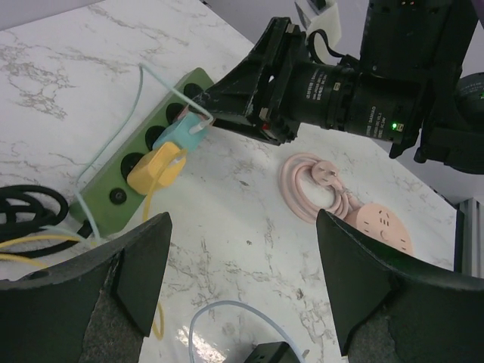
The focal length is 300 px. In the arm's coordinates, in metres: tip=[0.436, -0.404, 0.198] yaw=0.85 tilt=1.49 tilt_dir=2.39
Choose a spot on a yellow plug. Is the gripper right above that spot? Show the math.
Yellow plug: pixel (144, 173)
Spot straight below the gripper: (177, 299)
Gap right in the image ≈ -0.054 m
Gap up in the image ≈ 0.089 m
Image right, in the arm's axes = (cos(yaw), sin(yaw)) = (cos(0.85), sin(0.85)) = (0.660, 0.751)
Image up, in the arm's axes = (-sin(yaw), cos(yaw)) = (-0.751, 0.660)
Move = gap right × image right + gap up × image up = -0.054 × (0.660, 0.751) + 0.089 × (-0.751, 0.660) = (-0.102, 0.018) m
New position = tip + move = (0.436, -0.404) + (-0.102, 0.018) = (0.334, -0.386) m
Length of the move = √((-0.102)² + 0.018²) = 0.104 m
Lined up (within 0.02 m)? 0.104 ≥ 0.02, so no
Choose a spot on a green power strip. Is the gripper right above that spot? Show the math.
Green power strip: pixel (111, 200)
Spot straight below the gripper: (177, 299)
Gap right in the image ≈ -0.078 m
Gap up in the image ≈ 0.072 m
Image right, in the arm's axes = (cos(yaw), sin(yaw)) = (cos(0.85), sin(0.85)) = (0.660, 0.751)
Image up, in the arm's axes = (-sin(yaw), cos(yaw)) = (-0.751, 0.660)
Move = gap right × image right + gap up × image up = -0.078 × (0.660, 0.751) + 0.072 × (-0.751, 0.660) = (-0.106, -0.011) m
New position = tip + move = (0.436, -0.404) + (-0.106, -0.011) = (0.330, -0.415) m
Length of the move = √((-0.106)² + (-0.011)²) = 0.107 m
Lined up (within 0.02 m)? 0.107 ≥ 0.02, so no
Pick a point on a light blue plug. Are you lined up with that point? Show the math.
Light blue plug: pixel (177, 132)
Spot straight below the gripper: (177, 299)
Gap right in the image ≈ -0.032 m
Gap up in the image ≈ 0.135 m
Image right, in the arm's axes = (cos(yaw), sin(yaw)) = (cos(0.85), sin(0.85)) = (0.660, 0.751)
Image up, in the arm's axes = (-sin(yaw), cos(yaw)) = (-0.751, 0.660)
Move = gap right × image right + gap up × image up = -0.032 × (0.660, 0.751) + 0.135 × (-0.751, 0.660) = (-0.123, 0.065) m
New position = tip + move = (0.436, -0.404) + (-0.123, 0.065) = (0.313, -0.339) m
Length of the move = √((-0.123)² + 0.065²) = 0.139 m
Lined up (within 0.02 m)? 0.139 ≥ 0.02, so no
